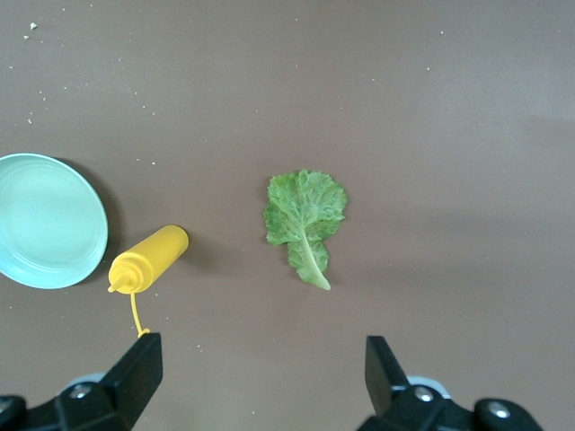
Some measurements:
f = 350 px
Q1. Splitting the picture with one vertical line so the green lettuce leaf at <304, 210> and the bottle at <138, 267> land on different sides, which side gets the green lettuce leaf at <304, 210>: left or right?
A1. right

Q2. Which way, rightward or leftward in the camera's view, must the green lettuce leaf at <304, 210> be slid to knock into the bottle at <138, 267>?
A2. leftward

